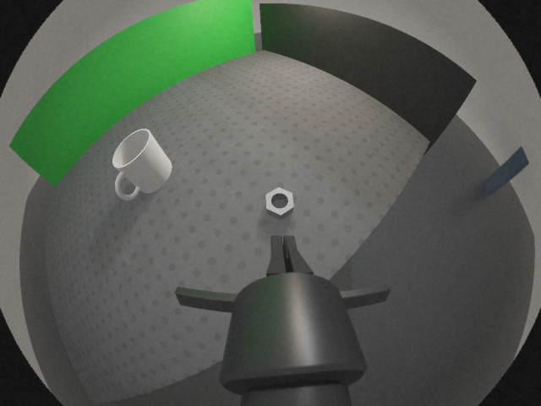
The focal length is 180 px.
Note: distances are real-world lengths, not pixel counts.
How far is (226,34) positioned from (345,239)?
87.8 centimetres

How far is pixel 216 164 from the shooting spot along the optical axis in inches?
12.36

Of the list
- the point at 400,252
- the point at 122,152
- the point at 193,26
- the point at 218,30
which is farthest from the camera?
the point at 400,252

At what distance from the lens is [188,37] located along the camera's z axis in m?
0.44

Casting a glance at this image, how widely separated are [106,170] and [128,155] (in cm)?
17.2

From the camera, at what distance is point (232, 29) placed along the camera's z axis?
50.8cm

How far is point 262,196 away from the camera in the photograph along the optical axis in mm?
282

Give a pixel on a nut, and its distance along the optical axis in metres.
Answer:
(282,196), 0.268 metres

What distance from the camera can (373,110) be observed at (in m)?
0.39

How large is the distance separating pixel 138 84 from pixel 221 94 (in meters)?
0.41

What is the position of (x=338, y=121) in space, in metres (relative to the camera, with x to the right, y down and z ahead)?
(0.154, -0.185, 0.360)

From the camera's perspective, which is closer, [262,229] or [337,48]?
[262,229]

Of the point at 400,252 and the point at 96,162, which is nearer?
the point at 96,162

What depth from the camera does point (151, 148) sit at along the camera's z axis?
245 mm

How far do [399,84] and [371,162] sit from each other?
280 mm

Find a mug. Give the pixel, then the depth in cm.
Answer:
(144,166), 24.2 cm

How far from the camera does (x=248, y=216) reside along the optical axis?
0.27m

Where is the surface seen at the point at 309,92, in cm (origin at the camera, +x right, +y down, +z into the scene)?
(10.6, -29.7, 41.5)

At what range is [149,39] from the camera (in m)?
0.34
